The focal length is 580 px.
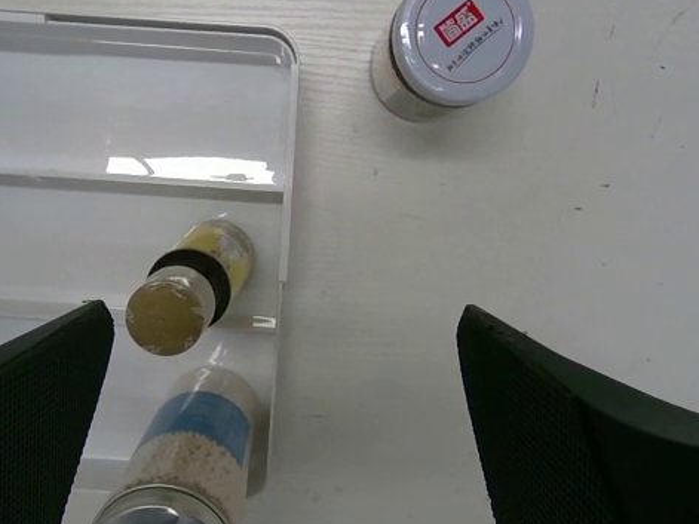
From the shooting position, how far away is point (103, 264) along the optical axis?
13.51 inches

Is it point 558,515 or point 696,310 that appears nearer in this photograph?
point 558,515

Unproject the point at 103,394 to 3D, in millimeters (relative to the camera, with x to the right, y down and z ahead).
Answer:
(-155, 83, 356)

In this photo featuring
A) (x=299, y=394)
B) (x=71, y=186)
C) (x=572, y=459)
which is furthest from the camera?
(x=299, y=394)

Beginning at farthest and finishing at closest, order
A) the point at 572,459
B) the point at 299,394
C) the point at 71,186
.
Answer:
the point at 299,394 > the point at 71,186 > the point at 572,459

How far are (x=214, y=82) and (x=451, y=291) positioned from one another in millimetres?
192

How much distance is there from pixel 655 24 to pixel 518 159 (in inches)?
4.44

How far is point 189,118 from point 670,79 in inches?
11.42

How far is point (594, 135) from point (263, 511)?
317 mm

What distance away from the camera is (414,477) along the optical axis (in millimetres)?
385

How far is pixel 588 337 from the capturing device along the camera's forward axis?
0.381 meters

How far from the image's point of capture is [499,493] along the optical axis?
0.397 feet

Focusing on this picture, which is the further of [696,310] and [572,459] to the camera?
[696,310]

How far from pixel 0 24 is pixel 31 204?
3.98 inches

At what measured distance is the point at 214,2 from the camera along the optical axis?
0.332 metres

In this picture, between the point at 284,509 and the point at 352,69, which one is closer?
the point at 352,69

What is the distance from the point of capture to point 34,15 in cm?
28.2

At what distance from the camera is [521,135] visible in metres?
0.359

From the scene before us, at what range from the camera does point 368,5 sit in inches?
13.37

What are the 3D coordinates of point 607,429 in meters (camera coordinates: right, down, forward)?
(0.034, 0.022, 0.079)

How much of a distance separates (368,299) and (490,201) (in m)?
0.096

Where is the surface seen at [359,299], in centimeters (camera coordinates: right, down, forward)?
(0.6, 2.3, 36.5)

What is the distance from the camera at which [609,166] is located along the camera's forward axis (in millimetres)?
366
